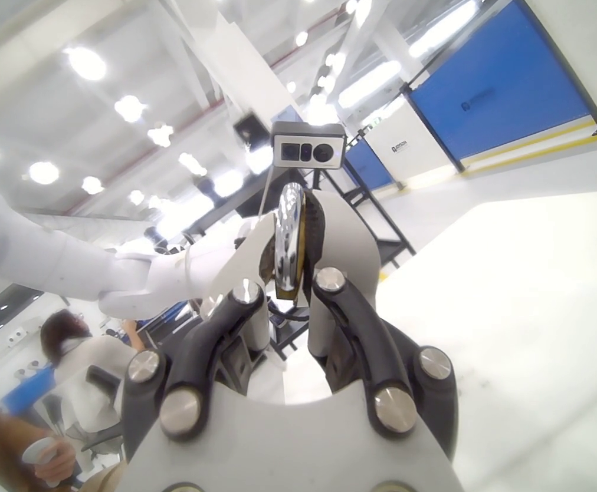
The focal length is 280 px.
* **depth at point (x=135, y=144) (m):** 4.7
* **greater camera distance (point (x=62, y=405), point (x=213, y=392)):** point (x=62, y=405)
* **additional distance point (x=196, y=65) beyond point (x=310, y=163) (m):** 3.7
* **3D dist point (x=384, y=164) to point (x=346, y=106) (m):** 1.9
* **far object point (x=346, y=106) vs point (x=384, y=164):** point (x=346, y=106)
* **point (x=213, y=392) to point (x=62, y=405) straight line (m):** 2.1
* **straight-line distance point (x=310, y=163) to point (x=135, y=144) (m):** 5.5
